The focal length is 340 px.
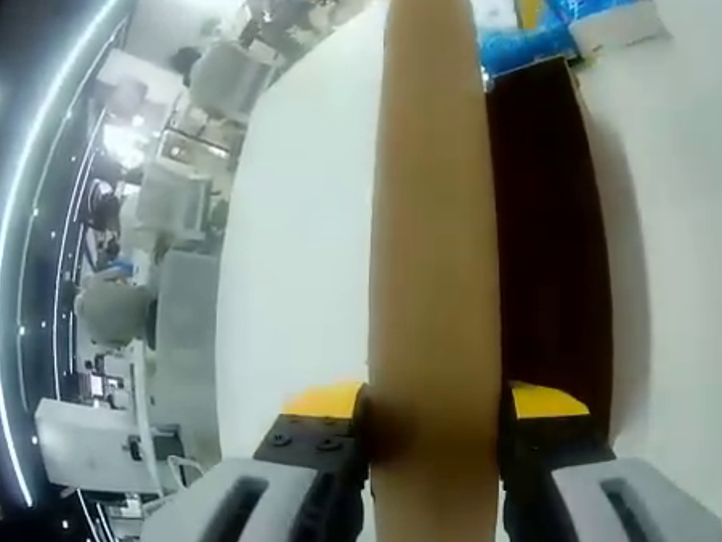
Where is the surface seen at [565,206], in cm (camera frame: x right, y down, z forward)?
(11.7, -3.7, 16.8)

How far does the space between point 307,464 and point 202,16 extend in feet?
13.745

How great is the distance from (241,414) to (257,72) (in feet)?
8.464

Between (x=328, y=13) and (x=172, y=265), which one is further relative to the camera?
(x=328, y=13)

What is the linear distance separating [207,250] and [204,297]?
1.537 meters

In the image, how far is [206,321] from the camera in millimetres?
854

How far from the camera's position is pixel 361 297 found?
43.1cm

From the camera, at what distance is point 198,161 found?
2.991 m

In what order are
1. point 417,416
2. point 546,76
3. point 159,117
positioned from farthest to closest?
point 159,117, point 546,76, point 417,416

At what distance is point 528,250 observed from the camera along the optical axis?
18.3 centimetres

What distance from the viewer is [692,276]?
16.4 cm

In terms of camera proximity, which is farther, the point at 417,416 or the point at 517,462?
the point at 417,416

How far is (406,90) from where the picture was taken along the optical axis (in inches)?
4.59

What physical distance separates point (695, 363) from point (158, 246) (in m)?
2.521

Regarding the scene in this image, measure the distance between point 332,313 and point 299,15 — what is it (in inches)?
124.52

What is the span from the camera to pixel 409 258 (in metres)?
0.105

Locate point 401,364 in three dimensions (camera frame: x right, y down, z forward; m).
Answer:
(0.012, 0.028, 0.100)

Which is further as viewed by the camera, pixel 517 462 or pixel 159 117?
pixel 159 117

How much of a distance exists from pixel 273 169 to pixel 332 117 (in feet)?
0.690

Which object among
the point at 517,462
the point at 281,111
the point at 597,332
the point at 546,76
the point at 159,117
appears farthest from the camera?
the point at 159,117

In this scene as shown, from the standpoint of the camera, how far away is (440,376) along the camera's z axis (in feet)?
0.318

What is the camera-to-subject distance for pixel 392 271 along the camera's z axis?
10.6 cm

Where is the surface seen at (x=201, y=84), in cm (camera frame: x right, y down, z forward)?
(-129.8, -135.3, 211.7)
